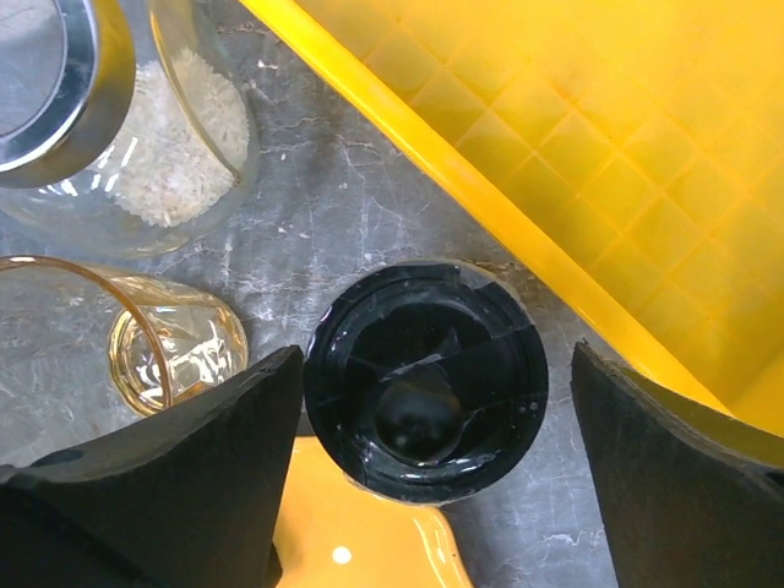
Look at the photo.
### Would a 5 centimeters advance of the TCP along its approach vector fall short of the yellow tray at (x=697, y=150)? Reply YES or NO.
YES

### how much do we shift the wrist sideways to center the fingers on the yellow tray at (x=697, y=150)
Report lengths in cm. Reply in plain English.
The lateral move that lines the hand up with the yellow tray at (x=697, y=150) is 11.6 centimeters to the right.

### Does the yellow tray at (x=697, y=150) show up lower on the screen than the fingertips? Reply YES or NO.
NO.

